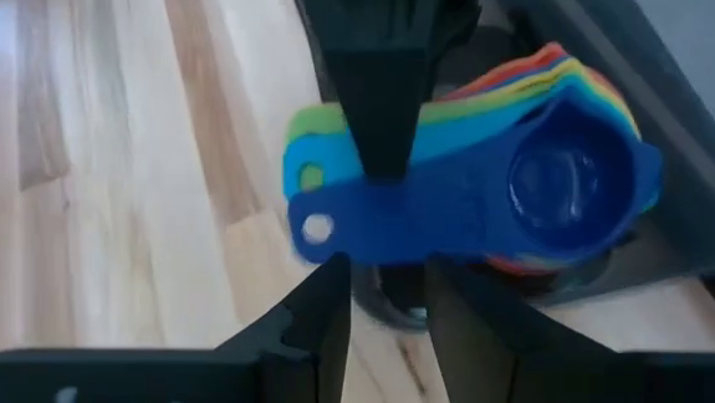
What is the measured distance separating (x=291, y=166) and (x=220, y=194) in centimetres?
14.1

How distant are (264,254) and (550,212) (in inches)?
6.41

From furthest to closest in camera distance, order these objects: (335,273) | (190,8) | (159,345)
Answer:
(190,8)
(159,345)
(335,273)

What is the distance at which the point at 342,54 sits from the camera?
0.109 metres

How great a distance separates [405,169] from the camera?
0.120m

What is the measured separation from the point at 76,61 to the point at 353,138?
316 mm

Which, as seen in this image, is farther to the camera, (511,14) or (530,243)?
(511,14)

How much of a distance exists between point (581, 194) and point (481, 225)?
0.103ft

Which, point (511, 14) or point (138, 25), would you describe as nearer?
point (511, 14)

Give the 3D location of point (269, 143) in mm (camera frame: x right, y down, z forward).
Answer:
(-58, -38, 264)

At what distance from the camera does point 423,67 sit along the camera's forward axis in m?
0.109

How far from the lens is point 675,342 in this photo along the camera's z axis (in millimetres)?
190

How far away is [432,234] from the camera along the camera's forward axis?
0.393 ft

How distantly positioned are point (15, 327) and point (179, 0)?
0.265 metres

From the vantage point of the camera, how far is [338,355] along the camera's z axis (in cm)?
8.0

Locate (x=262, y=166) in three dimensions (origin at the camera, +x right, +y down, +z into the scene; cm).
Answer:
(-6.0, -2.3, 25.8)

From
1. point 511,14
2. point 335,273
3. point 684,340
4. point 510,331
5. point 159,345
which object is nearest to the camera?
point 510,331

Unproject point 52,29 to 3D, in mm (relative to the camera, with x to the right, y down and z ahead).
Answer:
(-259, -146, 337)

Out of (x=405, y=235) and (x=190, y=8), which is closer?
(x=405, y=235)

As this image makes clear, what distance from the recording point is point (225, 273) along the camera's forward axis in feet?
0.769

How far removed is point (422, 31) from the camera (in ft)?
0.352

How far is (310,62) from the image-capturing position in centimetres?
28.5

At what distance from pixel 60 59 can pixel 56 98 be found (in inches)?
1.61
